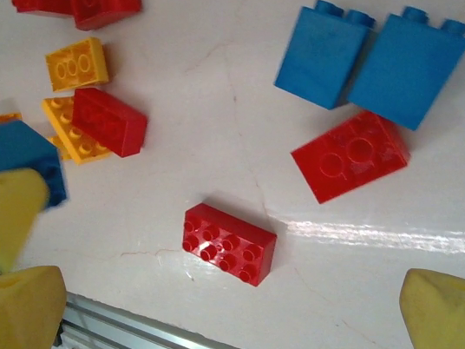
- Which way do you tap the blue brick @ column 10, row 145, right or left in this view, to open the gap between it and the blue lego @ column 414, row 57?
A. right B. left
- B. left
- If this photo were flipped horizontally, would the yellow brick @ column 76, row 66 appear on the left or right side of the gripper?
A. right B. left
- A. right
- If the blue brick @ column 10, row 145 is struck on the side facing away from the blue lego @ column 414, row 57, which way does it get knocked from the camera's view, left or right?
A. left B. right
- B. right
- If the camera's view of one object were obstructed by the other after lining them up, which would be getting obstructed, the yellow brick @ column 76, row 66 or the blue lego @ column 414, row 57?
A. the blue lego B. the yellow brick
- B. the yellow brick
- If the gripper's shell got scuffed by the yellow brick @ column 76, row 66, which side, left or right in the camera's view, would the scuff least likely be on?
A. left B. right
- B. right
